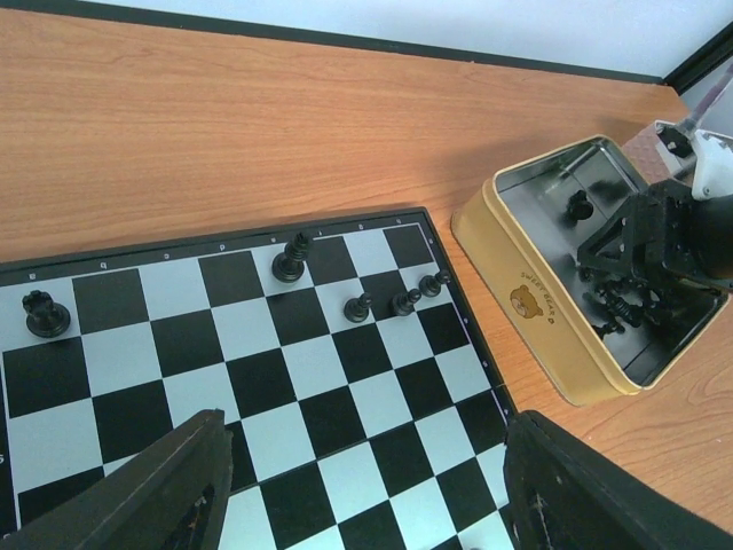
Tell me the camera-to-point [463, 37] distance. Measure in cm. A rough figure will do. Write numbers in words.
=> Fifty centimetres
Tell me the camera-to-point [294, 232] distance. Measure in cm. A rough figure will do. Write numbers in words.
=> Twenty-nine centimetres
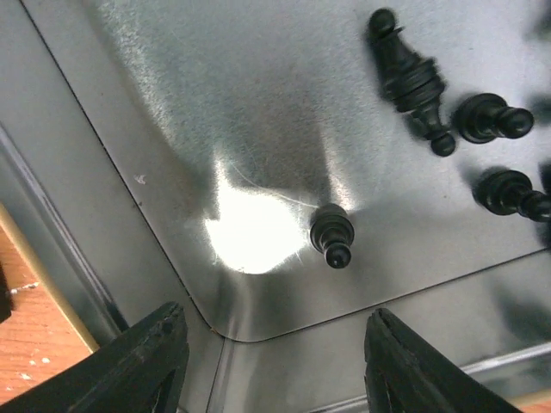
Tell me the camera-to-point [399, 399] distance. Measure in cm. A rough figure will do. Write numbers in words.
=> Seven centimetres
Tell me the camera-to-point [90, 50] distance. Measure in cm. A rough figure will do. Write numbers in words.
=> Eleven centimetres
